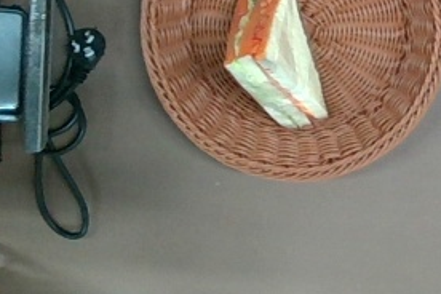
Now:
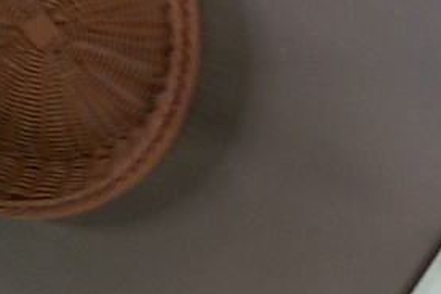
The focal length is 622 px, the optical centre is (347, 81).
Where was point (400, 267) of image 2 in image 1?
out of view
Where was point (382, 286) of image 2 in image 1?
out of view
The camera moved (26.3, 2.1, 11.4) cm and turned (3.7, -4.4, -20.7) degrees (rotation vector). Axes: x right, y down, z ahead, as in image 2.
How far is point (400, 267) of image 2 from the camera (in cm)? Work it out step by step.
Match in image 1: out of view, so can't triangulate
Depth ≈ 51.8 cm
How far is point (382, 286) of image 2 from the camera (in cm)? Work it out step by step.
Match in image 1: out of view, so can't triangulate
Depth ≈ 52.1 cm
